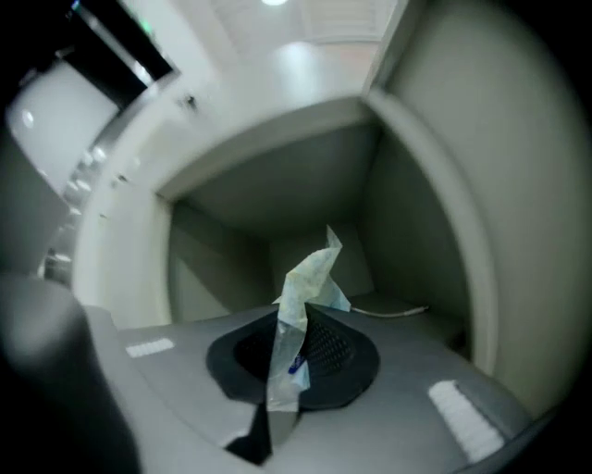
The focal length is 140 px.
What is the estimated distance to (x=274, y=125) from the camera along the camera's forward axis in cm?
9.2

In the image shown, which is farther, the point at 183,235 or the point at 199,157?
the point at 183,235

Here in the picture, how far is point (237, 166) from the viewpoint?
0.117 m

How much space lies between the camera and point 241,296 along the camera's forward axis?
0.242 metres

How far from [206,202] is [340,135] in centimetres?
16.5

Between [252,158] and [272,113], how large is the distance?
0.043m

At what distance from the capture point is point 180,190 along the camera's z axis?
0.122 m

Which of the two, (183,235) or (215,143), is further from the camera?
(183,235)

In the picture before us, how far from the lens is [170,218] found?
130mm

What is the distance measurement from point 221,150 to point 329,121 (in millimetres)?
94

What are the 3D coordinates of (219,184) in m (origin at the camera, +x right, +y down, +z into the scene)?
(-0.083, -0.054, 0.133)

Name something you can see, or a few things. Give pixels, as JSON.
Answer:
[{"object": "packet", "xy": [311, 272]}, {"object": "thin white cord", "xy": [413, 311]}]

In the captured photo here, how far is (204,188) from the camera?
132 millimetres

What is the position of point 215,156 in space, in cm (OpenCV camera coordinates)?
(-7.3, -7.1, 10.5)

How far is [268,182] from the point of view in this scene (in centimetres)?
14.8

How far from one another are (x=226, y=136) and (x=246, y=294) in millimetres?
263

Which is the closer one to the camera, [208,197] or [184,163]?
[184,163]

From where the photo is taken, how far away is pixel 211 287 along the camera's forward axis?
0.179 meters
